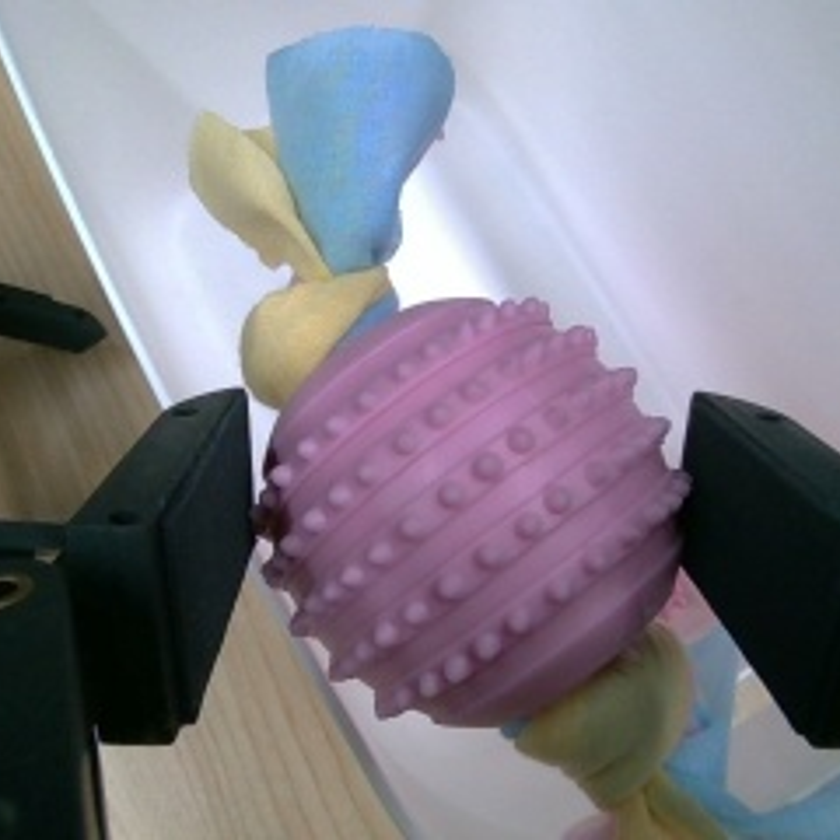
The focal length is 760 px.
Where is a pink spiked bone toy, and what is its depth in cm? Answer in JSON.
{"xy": [474, 491], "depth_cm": 8.2}
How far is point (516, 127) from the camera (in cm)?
31.5
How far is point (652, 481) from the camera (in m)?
0.09
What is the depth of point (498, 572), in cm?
8.1
